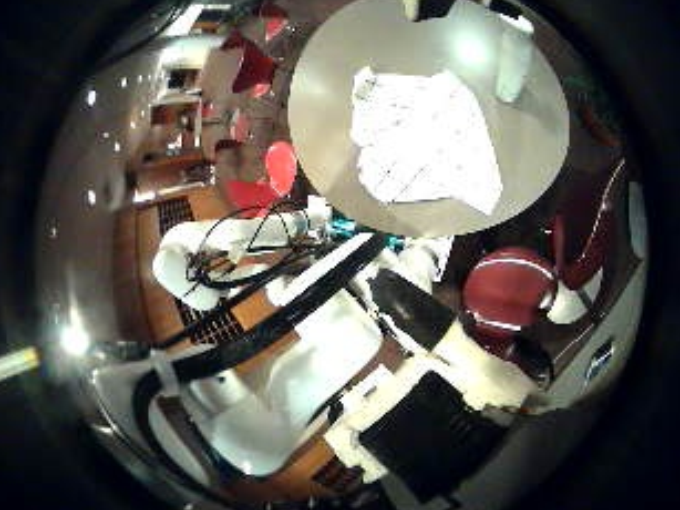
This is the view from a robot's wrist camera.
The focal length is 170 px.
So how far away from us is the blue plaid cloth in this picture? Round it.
No blue plaid cloth in view, so I can't say.
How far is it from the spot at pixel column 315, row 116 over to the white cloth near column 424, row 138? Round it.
The distance is about 41 cm.
